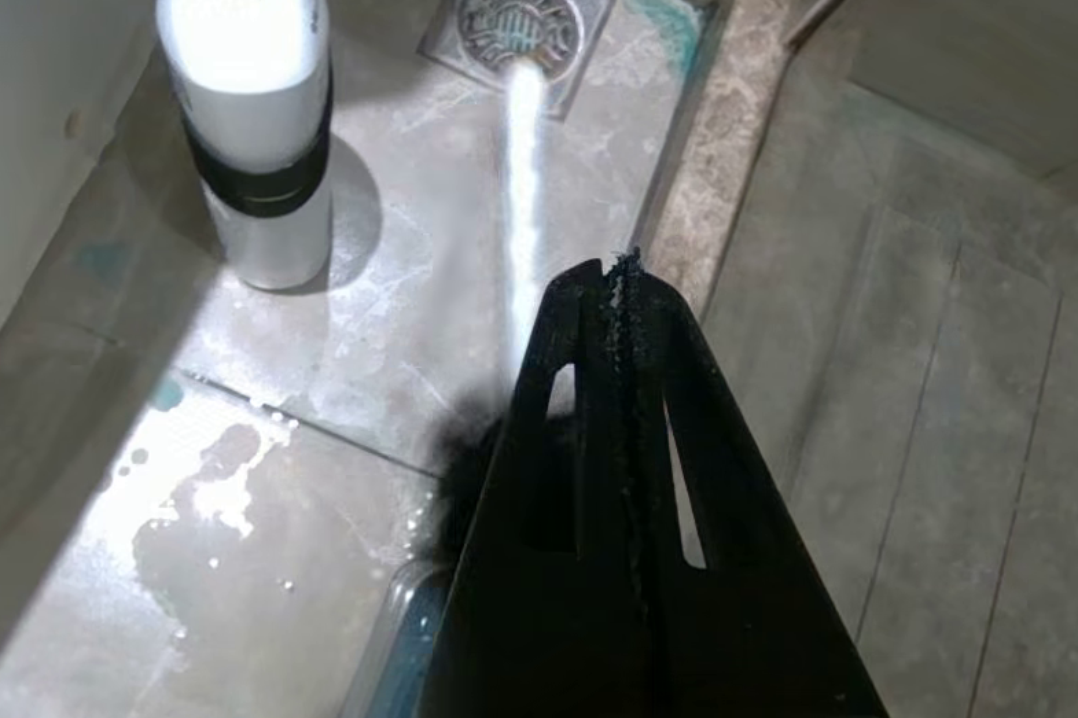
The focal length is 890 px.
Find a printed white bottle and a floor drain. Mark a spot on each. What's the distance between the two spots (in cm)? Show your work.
Printed white bottle: pixel (242, 14), depth: about 28.3 cm
Floor drain: pixel (523, 10), depth: about 58.7 cm
Gap in the image plane: about 14.5 cm
Depth gap = 58.7 - 28.3 = 30.4 cm
Distance = sqrt(gap in the image plane^2 + depth gap^2) = sqrt(14.5^2 + 30.4^2) = 33.7 cm
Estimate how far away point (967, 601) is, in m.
0.535
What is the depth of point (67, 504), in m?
0.459
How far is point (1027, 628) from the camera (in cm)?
54.0
